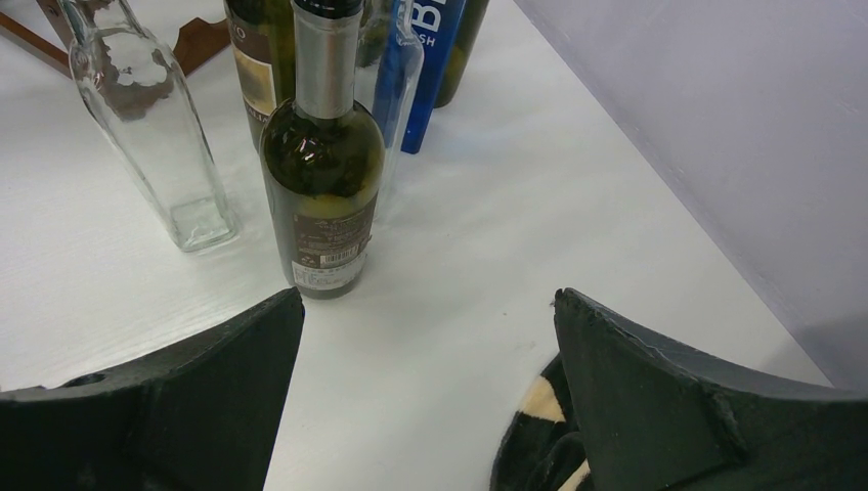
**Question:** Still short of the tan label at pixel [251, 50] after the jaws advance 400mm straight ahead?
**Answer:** no

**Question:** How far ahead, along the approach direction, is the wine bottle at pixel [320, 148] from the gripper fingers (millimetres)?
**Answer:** 109

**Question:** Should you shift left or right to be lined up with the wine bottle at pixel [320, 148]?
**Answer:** left

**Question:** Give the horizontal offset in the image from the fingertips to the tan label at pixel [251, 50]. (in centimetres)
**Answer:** left 13.2

